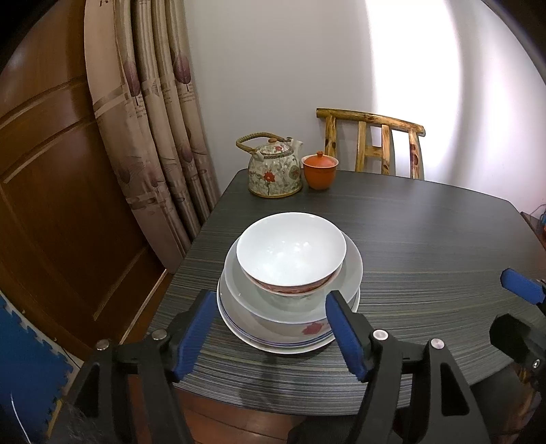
Along the optical axis, the chair @ (372, 143) is offset behind pixel (392, 227) by 28.4 centimeters.
The image puts the table @ (426, 239) at a depth of 33.7 centimeters.
The camera sees pixel (123, 310) at a depth of 71.8 centimeters.
As the crow flies, the chair @ (372, 143) to the table @ (426, 239) is 47.8 centimeters.
As far as I can tell, pixel (268, 81) is 61.5 centimeters from the camera.
